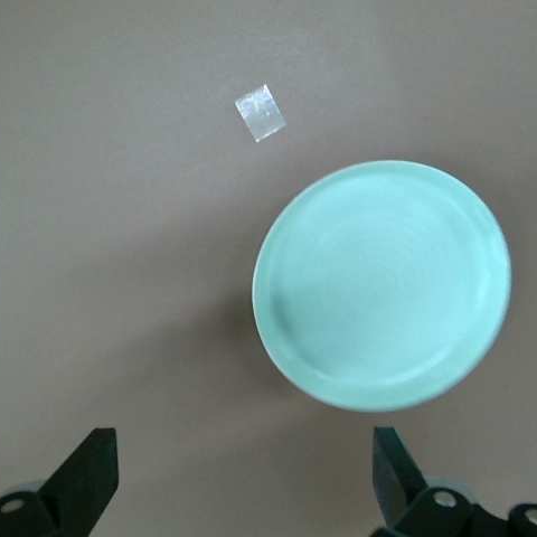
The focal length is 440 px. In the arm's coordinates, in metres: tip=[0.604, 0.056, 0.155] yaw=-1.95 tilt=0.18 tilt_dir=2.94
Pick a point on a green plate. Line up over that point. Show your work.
Green plate: at (383, 280)
Spot straight below the gripper: (251, 306)
Error right in the picture ~ 0.097 m
Error up in the picture ~ 0.014 m
Picture right, in the arm's axes = (cos(yaw), sin(yaw)) = (cos(-1.95), sin(-1.95)) = (-0.370, -0.929)
Picture up, in the arm's axes = (-sin(yaw), cos(yaw)) = (0.929, -0.370)
Move = error right * picture right + error up * picture up = 0.097 * (-0.370, -0.929) + 0.014 * (0.929, -0.370) = (-0.023, -0.095) m
New position = tip + move = (0.604, 0.056) + (-0.023, -0.095) = (0.581, -0.039) m
Length of the move = sqrt((-0.023)**2 + (-0.095)**2) = 0.098 m
Lined up already (within 0.02 m)? 0.098 >= 0.02, so no
